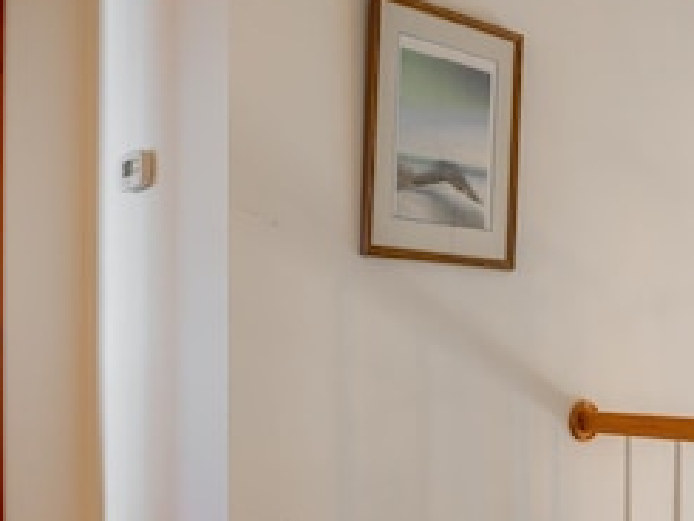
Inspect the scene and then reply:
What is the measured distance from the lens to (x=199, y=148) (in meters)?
1.84

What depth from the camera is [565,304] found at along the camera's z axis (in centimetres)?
234

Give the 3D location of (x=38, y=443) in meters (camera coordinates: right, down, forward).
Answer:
(-0.84, 0.50, 2.21)

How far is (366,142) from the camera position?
193 centimetres

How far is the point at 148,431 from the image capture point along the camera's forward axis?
1976 millimetres

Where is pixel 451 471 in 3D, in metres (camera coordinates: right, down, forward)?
(0.26, 0.52, 2.03)

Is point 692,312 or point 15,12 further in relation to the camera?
point 692,312

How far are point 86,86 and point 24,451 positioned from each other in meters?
1.01

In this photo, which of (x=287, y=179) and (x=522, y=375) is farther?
(x=522, y=375)

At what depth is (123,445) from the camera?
6.86 ft

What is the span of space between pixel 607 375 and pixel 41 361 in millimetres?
1600

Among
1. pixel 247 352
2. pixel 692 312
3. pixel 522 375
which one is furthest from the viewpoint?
pixel 692 312

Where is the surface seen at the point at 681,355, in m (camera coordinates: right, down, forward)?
(1.06, 0.31, 2.69)

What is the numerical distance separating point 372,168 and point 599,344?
951mm

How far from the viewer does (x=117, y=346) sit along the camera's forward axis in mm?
2147

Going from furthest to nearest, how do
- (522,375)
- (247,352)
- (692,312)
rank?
1. (692,312)
2. (522,375)
3. (247,352)

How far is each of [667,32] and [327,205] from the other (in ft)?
4.71

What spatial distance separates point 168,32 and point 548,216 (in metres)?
1.07

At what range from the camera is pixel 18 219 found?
7.38 feet

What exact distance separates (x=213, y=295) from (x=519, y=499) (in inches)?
39.8

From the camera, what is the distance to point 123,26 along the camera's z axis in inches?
87.1

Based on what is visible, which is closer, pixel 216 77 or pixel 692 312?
pixel 216 77

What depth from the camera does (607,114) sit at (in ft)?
8.24
